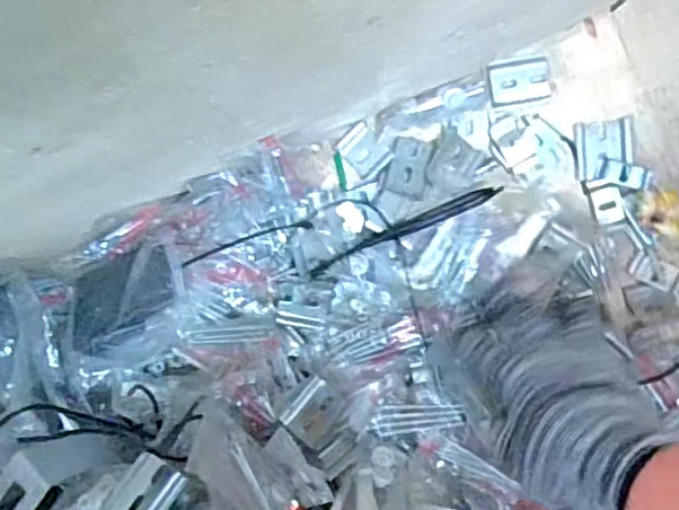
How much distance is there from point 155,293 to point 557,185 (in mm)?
282

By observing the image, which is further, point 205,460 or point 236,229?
point 236,229

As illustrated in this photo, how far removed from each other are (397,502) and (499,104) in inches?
10.78

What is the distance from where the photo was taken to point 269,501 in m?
0.41

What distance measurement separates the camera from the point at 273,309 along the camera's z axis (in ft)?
1.54

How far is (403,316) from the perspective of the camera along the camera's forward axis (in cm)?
46.7

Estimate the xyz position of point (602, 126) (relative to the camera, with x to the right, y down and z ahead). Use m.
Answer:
(0.180, -0.088, 0.462)

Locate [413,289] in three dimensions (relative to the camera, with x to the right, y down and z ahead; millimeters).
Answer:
(51, 24, 465)

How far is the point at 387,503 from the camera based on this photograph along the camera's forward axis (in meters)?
0.43

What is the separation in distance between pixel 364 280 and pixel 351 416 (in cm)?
9.3

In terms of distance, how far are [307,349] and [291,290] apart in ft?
0.14

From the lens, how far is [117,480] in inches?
15.57

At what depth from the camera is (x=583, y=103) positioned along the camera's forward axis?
1.525 feet

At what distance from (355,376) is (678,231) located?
23.4 centimetres

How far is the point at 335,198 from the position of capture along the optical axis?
0.47m

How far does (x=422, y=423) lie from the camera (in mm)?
450

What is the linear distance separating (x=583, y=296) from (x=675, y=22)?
18.1cm

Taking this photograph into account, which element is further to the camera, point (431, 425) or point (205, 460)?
point (431, 425)

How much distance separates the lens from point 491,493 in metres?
0.42

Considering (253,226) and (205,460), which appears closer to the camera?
(205,460)

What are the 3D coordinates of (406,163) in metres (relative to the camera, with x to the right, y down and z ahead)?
(0.046, -0.063, 0.460)
